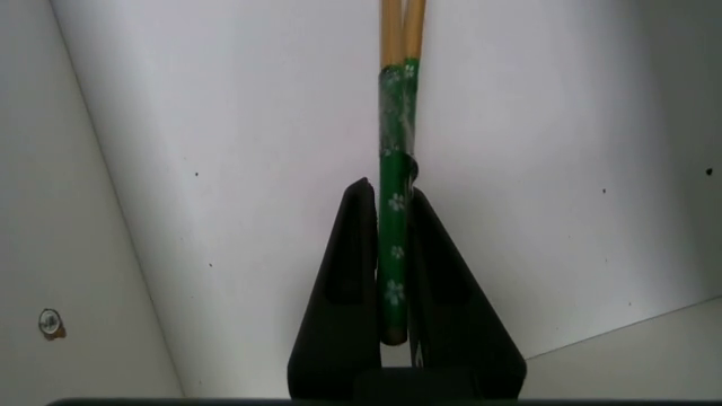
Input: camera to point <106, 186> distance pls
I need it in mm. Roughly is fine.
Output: ~175 mm
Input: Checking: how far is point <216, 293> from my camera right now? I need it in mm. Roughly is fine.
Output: ~180 mm
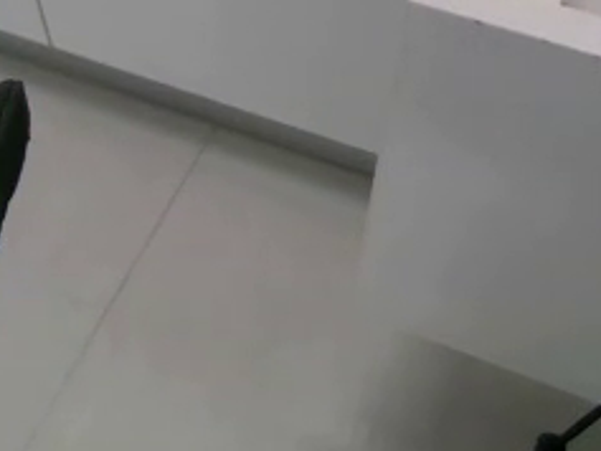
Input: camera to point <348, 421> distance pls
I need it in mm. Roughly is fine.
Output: ~656 mm
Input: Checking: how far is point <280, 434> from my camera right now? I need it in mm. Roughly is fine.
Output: ~650 mm
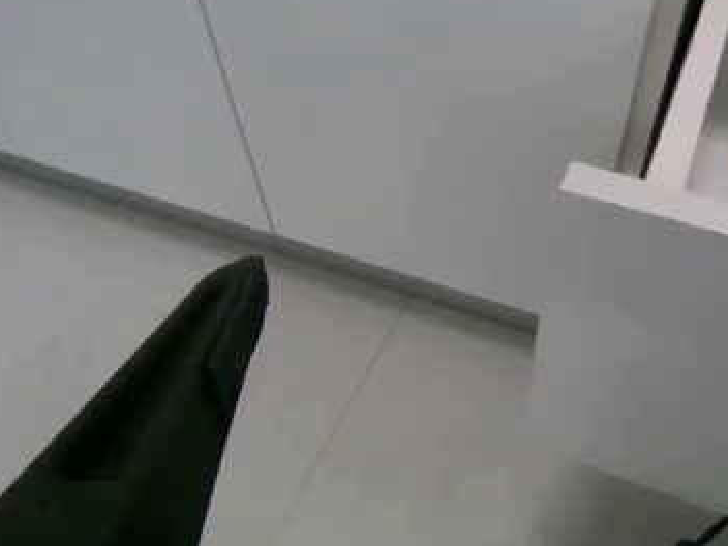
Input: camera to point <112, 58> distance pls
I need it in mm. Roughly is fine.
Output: ~721 mm
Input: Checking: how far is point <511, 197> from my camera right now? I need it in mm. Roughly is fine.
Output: ~577 mm
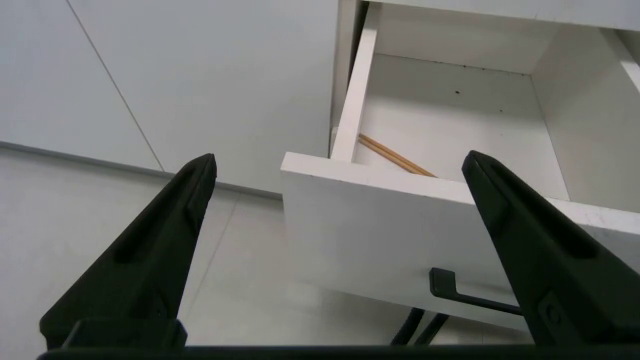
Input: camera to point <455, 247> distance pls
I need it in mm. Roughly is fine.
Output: ~275 mm
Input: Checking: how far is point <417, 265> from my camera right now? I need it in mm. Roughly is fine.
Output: ~311 mm
